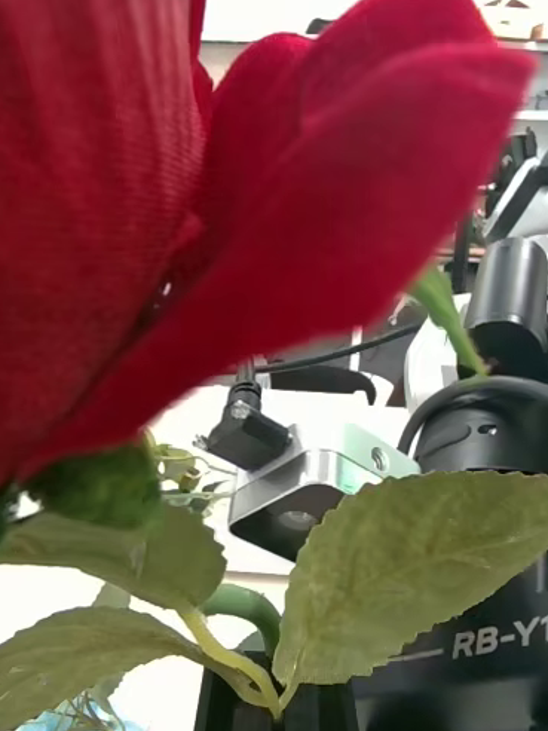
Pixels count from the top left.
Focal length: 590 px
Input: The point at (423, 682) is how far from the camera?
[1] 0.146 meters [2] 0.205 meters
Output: [1]
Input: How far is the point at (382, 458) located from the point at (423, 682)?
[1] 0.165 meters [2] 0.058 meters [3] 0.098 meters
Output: [2]
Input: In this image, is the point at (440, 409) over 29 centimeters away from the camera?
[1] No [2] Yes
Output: [1]
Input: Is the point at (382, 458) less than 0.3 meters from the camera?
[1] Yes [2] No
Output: [1]
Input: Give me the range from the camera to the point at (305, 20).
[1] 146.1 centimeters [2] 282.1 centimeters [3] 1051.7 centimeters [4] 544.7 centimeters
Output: [4]
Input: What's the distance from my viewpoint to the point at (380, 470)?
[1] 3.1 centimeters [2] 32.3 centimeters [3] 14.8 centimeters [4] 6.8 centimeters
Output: [3]
